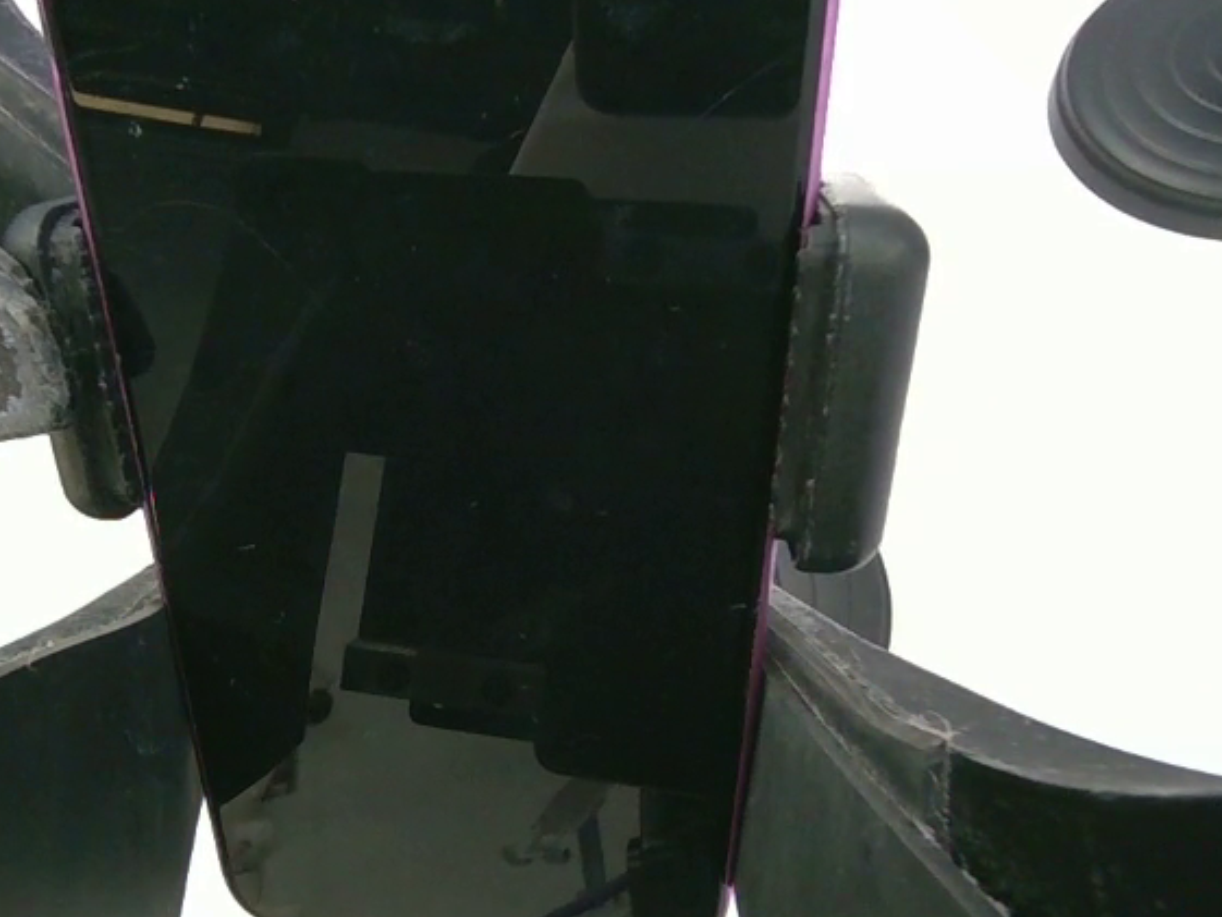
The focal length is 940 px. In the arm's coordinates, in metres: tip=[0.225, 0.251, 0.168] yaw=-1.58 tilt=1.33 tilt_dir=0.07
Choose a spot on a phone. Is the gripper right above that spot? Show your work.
Phone: at (445, 208)
Where the gripper would land: (464, 585)
Offset right in the picture ≈ 0.022 m (measured in the arm's xy plane; from this camera angle, the point appears left of the landing spot)
Offset up in the picture ≈ 0.013 m
Picture right, in the arm's axes = (cos(yaw), sin(yaw)) = (cos(-1.58), sin(-1.58)) = (-0.009, -1.000)
Picture up, in the arm's axes = (-sin(yaw), cos(yaw)) = (1.000, -0.009)
Move = offset right * picture right + offset up * picture up = 0.022 * (-0.009, -1.000) + 0.013 * (1.000, -0.009) = (0.013, -0.022) m
New position = tip + move = (0.225, 0.251) + (0.013, -0.022) = (0.238, 0.229) m
Length of the move = sqrt(0.013^2 + (-0.022)^2) = 0.026 m
Lined up (within 0.02 m)? 0.026 >= 0.02, so no
